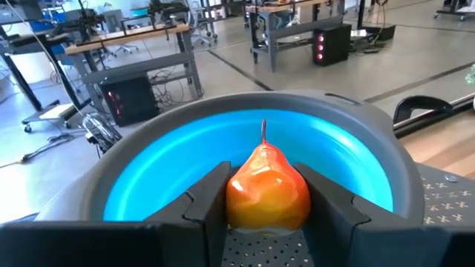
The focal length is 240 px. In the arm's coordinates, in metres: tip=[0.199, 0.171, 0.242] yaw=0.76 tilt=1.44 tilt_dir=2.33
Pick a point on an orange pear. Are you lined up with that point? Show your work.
Orange pear: pixel (268, 188)
Going straight down, the gripper lands at: (261, 177)
Offset right in the picture ≈ 0.001 m
Offset up in the picture ≈ -0.023 m
Picture right, in the arm's axes = (cos(yaw), sin(yaw)) = (cos(0.76), sin(0.76)) = (0.725, 0.689)
Picture up, in the arm's axes = (-sin(yaw), cos(yaw)) = (-0.689, 0.725)
Move = offset right × picture right + offset up × picture up = 0.001 × (0.725, 0.689) + (-0.023) × (-0.689, 0.725) = (0.017, -0.016) m
Goal = tip + move = (0.199, 0.171) + (0.017, -0.016) = (0.216, 0.155) m
Distance to move = √(0.017² + (-0.016)²) = 0.023 m
Lined up (within 0.02 m)? 0.023 ≥ 0.02, so no
